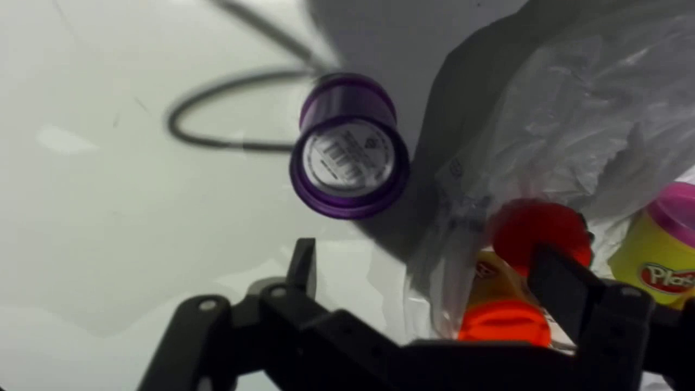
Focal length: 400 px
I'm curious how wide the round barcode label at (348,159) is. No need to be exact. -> About 3 cm
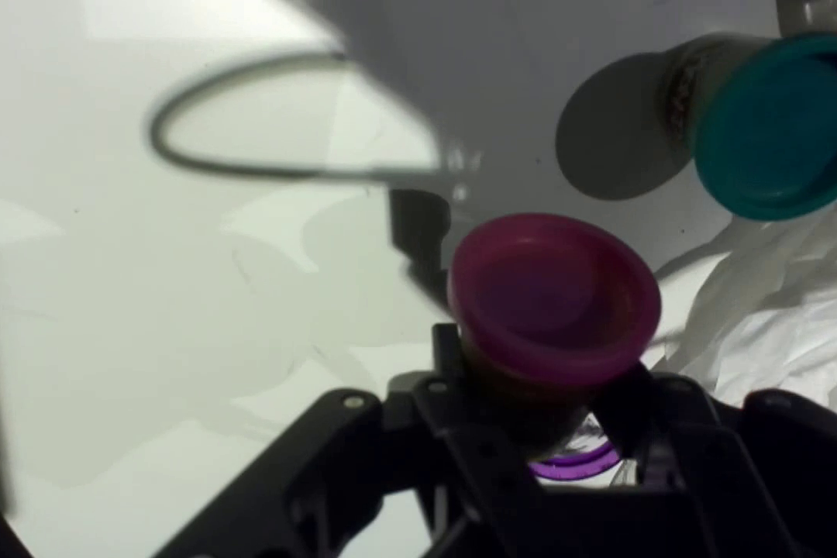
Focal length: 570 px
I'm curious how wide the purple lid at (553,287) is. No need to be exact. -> About 5 cm
